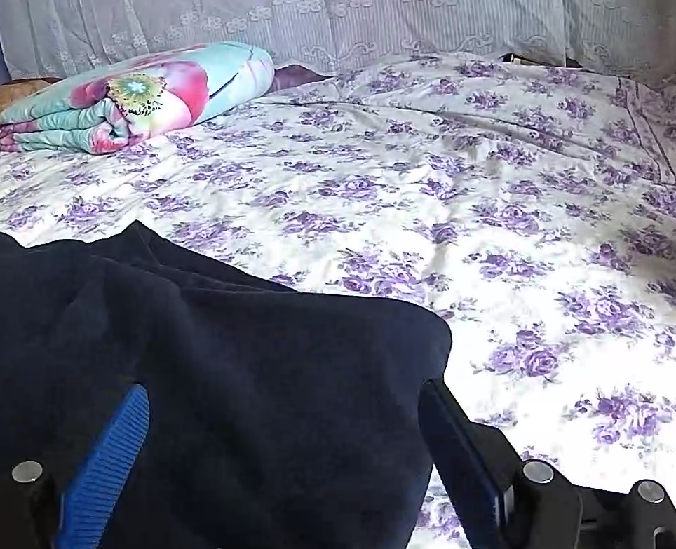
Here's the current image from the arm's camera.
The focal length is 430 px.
> How far is the spot at x=273, y=545 away from the spot at x=265, y=309? [millimeters]
110 millimetres
> Please estimate how far the folded floral quilt near x=141, y=95 lies from the spot at x=15, y=378. [millimeters]
491 millimetres
> The folded floral quilt near x=141, y=95 nearer to the lens than the spot near x=211, y=355?
no
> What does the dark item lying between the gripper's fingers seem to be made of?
It seems to be made of soft fabric.
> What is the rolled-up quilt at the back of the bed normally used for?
Keeping warm in bed
> What's the length of the vector from the spot at x=312, y=232 to the spot near x=211, y=355? [millimeters]
178 millimetres
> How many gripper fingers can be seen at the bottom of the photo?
Two
